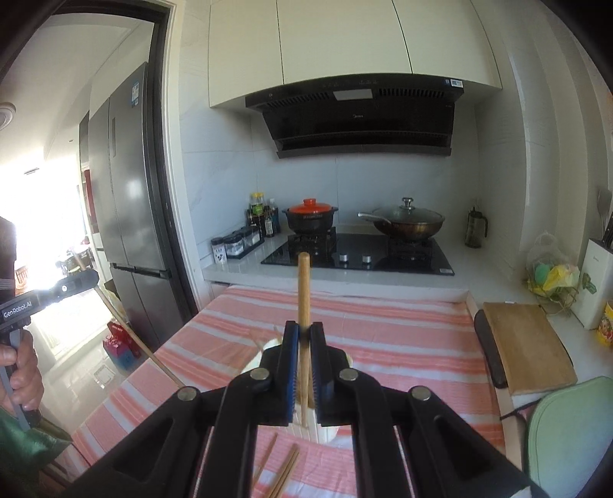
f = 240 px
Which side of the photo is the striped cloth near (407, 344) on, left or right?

Right.

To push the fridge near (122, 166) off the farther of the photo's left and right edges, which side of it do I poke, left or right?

Left.

